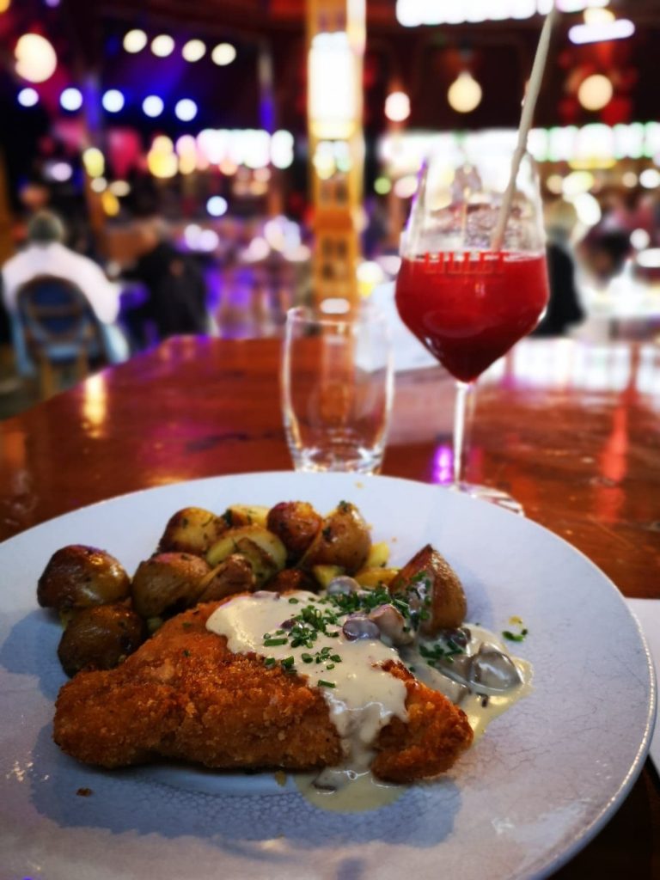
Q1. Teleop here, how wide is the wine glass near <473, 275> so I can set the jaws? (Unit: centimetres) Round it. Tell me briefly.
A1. Approximately 9 cm.

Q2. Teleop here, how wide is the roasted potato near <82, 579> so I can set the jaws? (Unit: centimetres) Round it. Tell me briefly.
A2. Approximately 3 cm.

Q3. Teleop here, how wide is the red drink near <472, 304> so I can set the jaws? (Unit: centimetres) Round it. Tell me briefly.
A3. Approximately 9 cm.

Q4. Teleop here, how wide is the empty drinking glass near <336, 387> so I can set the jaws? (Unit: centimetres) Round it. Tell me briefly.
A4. Approximately 7 cm.

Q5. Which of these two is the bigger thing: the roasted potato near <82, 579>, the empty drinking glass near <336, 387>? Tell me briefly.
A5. Looks like the empty drinking glass.

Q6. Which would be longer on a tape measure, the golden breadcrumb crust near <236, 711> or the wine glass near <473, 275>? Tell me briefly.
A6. bigger is the wine glass

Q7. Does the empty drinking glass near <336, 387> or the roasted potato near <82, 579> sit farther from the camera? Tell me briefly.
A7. The empty drinking glass, I'd say.

